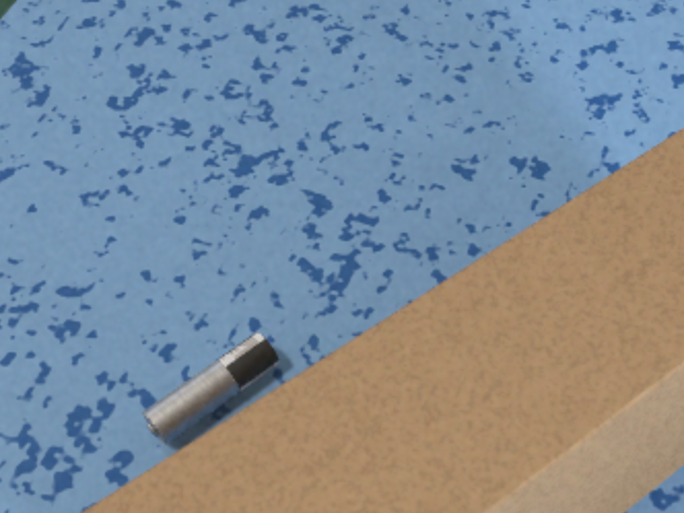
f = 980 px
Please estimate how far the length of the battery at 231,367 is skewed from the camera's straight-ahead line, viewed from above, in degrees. Around 55°
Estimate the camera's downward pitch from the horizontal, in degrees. Around 54°
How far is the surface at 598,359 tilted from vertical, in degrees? Around 90°
